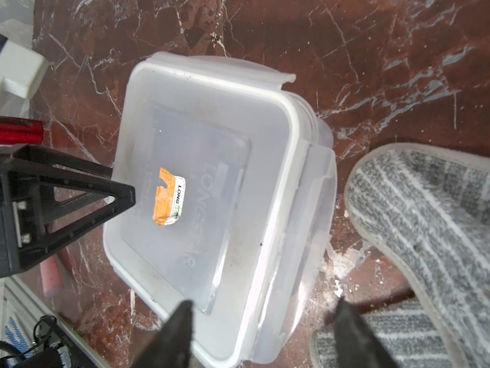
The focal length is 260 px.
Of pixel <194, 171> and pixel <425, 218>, pixel <425, 218> is lower.
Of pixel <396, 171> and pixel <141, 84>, pixel <396, 171> is lower.
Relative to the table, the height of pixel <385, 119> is 0 cm.
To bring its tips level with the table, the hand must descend 13 cm.
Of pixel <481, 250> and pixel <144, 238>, pixel <481, 250> is lower.
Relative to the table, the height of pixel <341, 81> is 0 cm.
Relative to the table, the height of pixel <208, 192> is 7 cm.
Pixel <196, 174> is 7 cm above the table.
